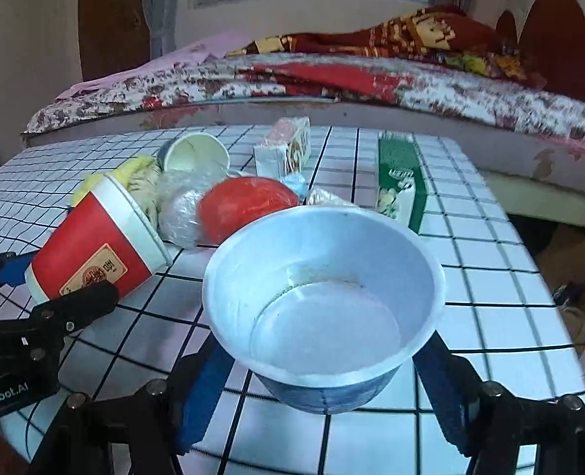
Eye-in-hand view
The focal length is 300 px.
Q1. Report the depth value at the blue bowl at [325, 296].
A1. 5.2 inches.

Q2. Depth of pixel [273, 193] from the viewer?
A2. 8.1 inches.

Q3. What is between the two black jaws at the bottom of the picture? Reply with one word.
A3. Bowl

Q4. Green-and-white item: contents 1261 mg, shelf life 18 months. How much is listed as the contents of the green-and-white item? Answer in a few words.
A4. 1261 mg

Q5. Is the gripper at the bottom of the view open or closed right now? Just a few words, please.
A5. Partly open

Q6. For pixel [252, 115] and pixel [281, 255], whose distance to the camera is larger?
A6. Pixel [252, 115].

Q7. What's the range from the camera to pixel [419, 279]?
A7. 4.0 inches.

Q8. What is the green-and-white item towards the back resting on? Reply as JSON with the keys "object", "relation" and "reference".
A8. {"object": "green-and-white item", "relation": "on", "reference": "checked tablecloth"}

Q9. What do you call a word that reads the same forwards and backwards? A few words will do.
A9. A palindrome

